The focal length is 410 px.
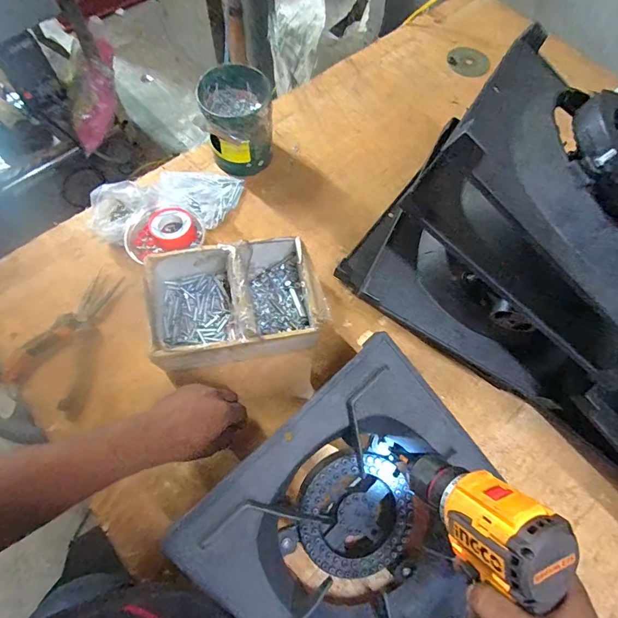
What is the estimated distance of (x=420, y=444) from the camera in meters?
0.468

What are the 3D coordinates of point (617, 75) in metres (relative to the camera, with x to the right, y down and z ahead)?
(0.612, -0.464, 0.803)

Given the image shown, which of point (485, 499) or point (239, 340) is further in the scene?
point (239, 340)

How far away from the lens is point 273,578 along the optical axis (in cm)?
40.2

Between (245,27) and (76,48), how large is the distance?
58.7cm

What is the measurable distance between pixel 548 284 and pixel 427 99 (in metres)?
0.489

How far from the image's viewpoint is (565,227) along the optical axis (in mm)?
350

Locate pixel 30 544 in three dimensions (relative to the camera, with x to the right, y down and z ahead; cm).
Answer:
(-84.4, 71.3, 122.7)

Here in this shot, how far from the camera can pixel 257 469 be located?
1.280 feet

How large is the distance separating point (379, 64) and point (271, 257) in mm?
509

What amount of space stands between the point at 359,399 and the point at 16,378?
0.455 m

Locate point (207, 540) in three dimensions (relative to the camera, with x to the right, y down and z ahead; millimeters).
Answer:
(-94, 213, 372)

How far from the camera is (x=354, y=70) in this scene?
819mm

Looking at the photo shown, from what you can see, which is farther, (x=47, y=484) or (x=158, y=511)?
(x=158, y=511)

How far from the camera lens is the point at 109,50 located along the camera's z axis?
141.5 centimetres

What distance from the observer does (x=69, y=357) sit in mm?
558

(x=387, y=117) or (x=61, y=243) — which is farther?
(x=387, y=117)

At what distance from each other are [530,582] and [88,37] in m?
1.649

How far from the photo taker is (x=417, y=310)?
516 millimetres

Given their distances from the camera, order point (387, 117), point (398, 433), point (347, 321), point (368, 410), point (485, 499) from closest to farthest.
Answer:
point (485, 499) < point (368, 410) < point (398, 433) < point (347, 321) < point (387, 117)

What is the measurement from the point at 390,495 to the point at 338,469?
7.4cm

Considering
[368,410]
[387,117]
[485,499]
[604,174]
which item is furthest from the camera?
[387,117]

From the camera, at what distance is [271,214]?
0.680 m
